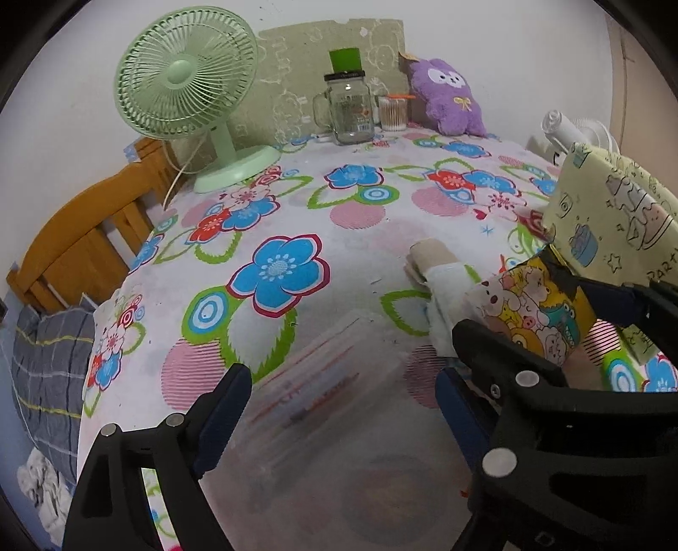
Of pixel (x=275, y=416) and pixel (x=215, y=252), the one farther from the camera is pixel (x=215, y=252).
Taking depth into account, pixel (x=457, y=198) and pixel (x=251, y=509) are 305 mm apart.
Straight-line distance, pixel (x=215, y=252) to pixel (x=189, y=253): 41 mm.
Measured from the camera, pixel (x=264, y=126) is 457 mm away.
The photo places pixel (x=189, y=253) at a depth of 247 mm.
Pixel (x=216, y=260) lies at a distance from pixel (x=275, y=416) of about 165 mm.
From the look of it, pixel (x=251, y=509) is 91 mm from the camera.
